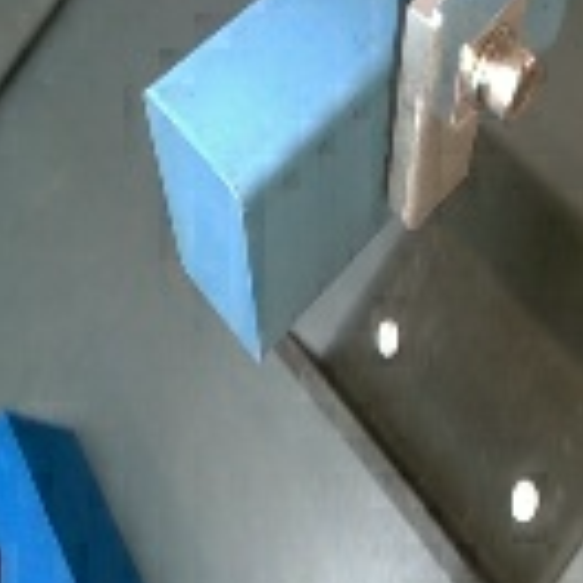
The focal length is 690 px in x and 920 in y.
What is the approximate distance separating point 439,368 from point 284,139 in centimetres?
19.5

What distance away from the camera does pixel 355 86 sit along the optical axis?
121 mm

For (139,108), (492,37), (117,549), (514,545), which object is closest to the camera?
(492,37)

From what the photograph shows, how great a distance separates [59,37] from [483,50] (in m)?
0.371

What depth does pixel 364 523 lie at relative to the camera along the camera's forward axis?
0.984 ft

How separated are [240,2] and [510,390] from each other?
0.219 metres

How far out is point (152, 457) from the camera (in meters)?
0.345

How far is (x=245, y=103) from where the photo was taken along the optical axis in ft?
0.390

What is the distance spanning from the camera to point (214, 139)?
0.115 meters

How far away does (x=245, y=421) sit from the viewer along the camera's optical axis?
33.1 centimetres

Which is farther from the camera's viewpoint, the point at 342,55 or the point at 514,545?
the point at 514,545

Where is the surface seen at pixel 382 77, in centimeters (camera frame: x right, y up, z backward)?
(1.6, 2.9, -12.4)

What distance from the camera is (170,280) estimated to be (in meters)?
0.363

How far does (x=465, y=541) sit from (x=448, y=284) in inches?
3.20

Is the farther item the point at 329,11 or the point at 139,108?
the point at 139,108

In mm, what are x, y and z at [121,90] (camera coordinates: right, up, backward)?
(-98, 88, -403)

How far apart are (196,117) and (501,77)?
5.2cm

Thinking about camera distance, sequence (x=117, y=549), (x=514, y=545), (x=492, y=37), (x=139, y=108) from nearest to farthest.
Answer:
(x=492, y=37) → (x=514, y=545) → (x=117, y=549) → (x=139, y=108)

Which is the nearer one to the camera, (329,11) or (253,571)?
(329,11)

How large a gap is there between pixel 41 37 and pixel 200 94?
359mm

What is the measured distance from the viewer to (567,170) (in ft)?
0.981

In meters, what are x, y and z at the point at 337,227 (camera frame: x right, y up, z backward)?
(0.009, 0.009, -0.134)

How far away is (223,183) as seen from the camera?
11.2 centimetres
